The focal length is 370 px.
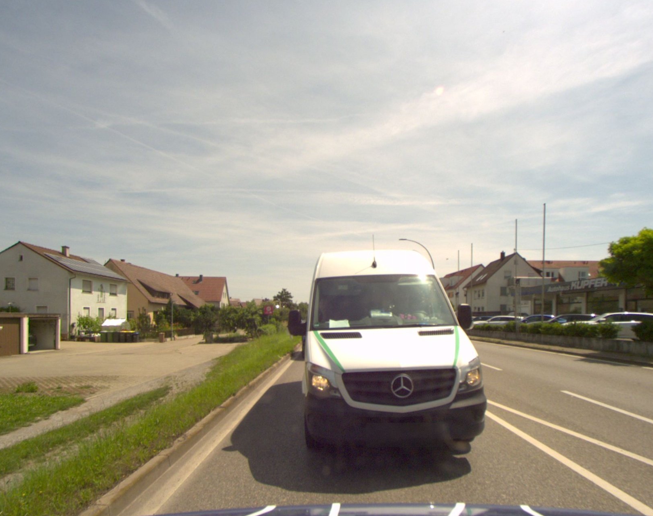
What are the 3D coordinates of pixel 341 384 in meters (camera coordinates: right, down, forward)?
(0.15, 1.20, 3.31)

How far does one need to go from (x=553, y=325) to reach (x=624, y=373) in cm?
790

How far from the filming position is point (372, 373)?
3414 mm

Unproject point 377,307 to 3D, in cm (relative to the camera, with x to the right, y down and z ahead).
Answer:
(81, 79, 569)

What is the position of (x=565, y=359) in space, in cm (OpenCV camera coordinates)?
(854, 360, 1245)

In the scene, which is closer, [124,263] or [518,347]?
[518,347]

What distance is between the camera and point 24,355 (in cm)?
2200

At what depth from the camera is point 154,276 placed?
202 feet

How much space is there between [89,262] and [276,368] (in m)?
41.9

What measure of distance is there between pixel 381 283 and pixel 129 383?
1076 cm

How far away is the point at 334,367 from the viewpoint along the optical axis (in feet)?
11.8

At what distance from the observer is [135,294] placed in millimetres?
51634

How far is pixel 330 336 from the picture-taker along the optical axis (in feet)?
14.3

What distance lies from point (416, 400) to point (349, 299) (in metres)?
1.83

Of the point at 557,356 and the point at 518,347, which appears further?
the point at 518,347

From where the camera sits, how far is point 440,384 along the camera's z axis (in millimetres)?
3264

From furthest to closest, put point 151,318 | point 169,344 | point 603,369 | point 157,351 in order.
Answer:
point 151,318, point 169,344, point 157,351, point 603,369

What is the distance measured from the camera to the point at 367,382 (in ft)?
10.8

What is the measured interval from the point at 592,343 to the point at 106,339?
37.4 metres

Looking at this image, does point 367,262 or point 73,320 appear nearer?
point 367,262

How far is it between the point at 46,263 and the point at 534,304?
49158 mm

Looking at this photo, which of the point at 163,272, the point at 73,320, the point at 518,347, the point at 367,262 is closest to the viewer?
the point at 367,262

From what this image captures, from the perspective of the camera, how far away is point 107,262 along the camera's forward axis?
51942mm
